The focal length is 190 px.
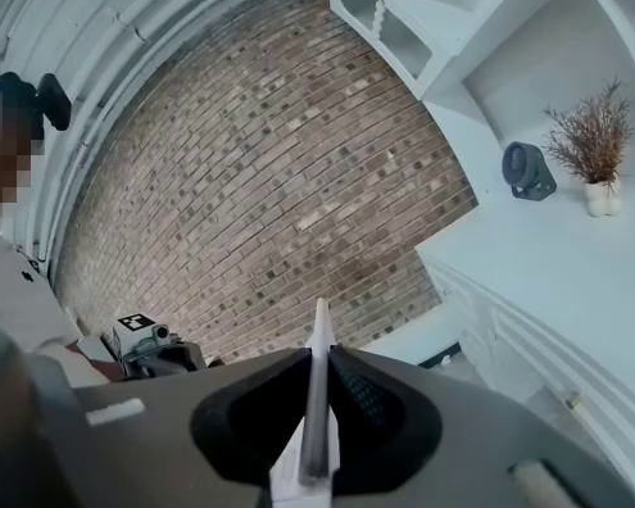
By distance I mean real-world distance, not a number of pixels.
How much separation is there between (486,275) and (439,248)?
27.9 centimetres

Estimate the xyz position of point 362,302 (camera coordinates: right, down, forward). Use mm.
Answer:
(231, 248, 963)

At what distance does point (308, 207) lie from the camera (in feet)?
2.911

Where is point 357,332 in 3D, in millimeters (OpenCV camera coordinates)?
(217, 435, 1006)

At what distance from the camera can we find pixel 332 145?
2.678 ft

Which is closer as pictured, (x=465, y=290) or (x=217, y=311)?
(x=465, y=290)

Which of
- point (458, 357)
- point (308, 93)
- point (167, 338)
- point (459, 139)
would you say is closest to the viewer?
point (167, 338)

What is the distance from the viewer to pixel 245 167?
2.865 feet

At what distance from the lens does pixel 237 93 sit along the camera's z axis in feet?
2.596

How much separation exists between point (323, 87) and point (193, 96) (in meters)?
0.737

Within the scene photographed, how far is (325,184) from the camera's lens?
2.815ft

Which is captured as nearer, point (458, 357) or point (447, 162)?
point (447, 162)

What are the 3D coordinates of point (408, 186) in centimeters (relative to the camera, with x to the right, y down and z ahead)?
(42.0, -31.5, 82.1)

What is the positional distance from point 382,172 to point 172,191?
1.127 metres

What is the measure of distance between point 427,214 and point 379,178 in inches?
11.45

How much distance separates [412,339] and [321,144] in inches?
43.29

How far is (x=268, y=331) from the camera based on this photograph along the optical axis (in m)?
1.058

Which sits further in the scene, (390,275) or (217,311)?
(217,311)

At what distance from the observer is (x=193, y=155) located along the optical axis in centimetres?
88.2

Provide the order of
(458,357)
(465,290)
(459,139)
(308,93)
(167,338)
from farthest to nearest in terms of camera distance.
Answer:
1. (458,357)
2. (308,93)
3. (459,139)
4. (465,290)
5. (167,338)

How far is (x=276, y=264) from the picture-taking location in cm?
96.3

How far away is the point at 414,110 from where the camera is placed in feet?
2.415

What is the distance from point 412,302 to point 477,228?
518mm
